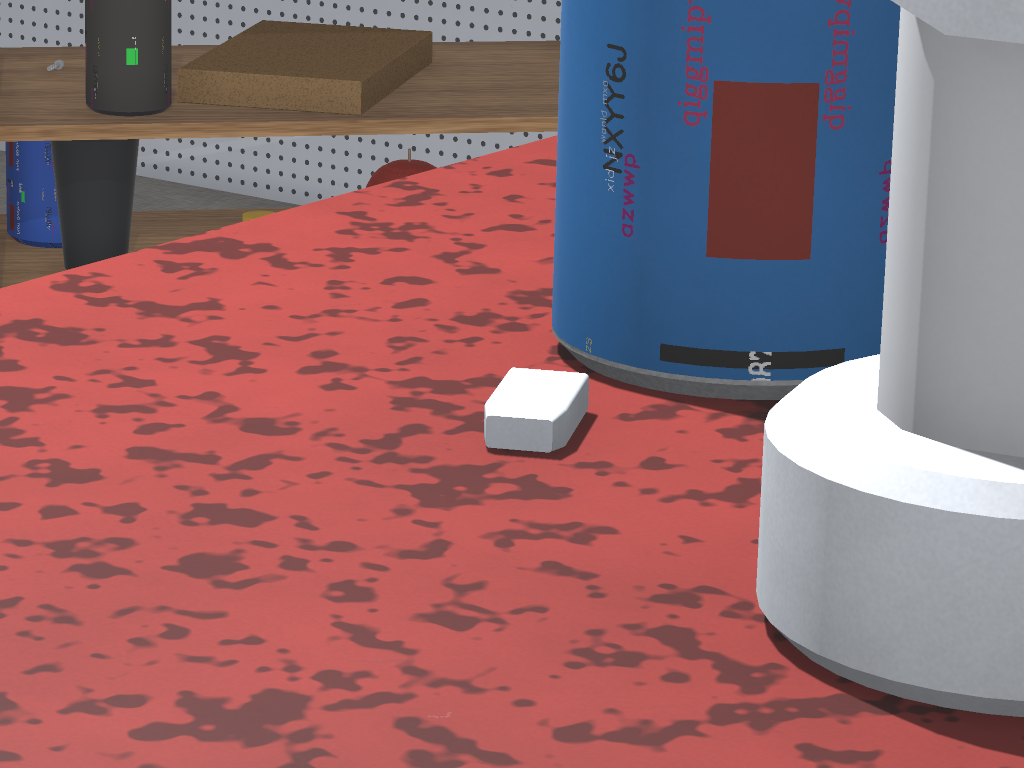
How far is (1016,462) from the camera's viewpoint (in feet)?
1.597

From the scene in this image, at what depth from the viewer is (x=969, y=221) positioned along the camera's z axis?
48.4 cm

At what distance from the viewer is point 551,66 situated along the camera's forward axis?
9.321ft

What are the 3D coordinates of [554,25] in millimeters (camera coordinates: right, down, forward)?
(50, -422, 3990)

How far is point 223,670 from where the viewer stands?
0.496m

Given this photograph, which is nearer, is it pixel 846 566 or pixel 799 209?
pixel 846 566

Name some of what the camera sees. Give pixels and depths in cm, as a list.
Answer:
- plug (535, 409): 60.2 cm

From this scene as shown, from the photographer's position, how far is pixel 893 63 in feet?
2.048

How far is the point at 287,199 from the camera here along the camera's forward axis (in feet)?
13.998

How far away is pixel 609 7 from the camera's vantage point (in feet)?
2.054

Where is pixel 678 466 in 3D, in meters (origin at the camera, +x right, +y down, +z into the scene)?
(0.029, 0.015, 0.597)

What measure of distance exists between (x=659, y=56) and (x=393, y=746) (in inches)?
7.54

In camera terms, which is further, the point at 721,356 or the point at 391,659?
the point at 721,356

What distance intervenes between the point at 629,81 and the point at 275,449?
9.6cm

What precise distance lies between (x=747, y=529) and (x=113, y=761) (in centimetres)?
14.1

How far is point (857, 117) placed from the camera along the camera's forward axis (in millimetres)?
622

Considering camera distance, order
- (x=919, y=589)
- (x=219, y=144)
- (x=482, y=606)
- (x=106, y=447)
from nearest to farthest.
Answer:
(x=919, y=589) → (x=482, y=606) → (x=106, y=447) → (x=219, y=144)

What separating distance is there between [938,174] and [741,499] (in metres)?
0.108
